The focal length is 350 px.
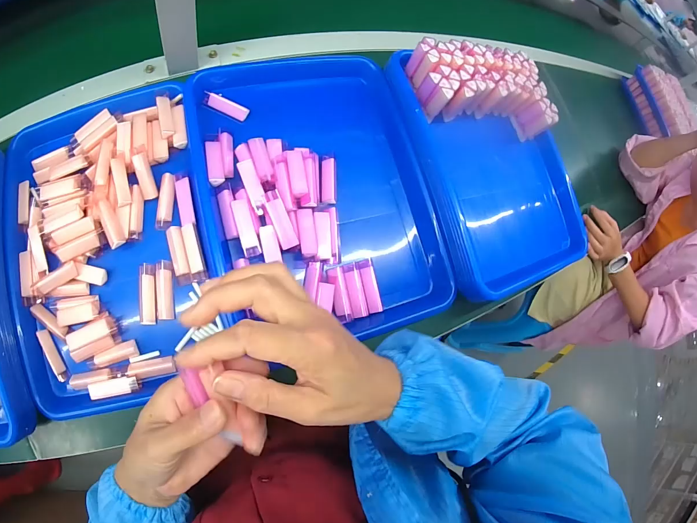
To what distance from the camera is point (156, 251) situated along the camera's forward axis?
0.319 meters

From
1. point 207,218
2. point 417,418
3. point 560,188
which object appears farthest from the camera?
point 560,188

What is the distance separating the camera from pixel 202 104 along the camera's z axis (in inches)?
13.46

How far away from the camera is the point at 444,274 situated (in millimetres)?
397

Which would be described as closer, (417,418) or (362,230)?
(417,418)

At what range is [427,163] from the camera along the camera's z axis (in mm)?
396

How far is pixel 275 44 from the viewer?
399 millimetres

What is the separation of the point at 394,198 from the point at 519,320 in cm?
73.1

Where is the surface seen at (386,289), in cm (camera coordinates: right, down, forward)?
(4.3, 3.1, 39.0)

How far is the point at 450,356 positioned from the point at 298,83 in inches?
13.65

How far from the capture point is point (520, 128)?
0.457m

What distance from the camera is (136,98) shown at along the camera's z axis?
30.2cm

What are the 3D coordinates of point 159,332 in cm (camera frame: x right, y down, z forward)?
(-18.4, 7.1, 30.4)

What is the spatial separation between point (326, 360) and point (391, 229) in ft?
0.792

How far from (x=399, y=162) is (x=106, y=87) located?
0.376 m

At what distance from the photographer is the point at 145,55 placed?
29.9 cm

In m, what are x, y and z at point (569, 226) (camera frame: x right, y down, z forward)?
(0.342, -0.052, 0.464)

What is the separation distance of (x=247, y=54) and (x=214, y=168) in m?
0.183

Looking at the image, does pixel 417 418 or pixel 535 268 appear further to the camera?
pixel 535 268

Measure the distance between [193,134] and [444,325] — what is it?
353 mm

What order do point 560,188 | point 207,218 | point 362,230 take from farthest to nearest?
point 560,188, point 362,230, point 207,218

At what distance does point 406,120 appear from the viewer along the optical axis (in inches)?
15.62
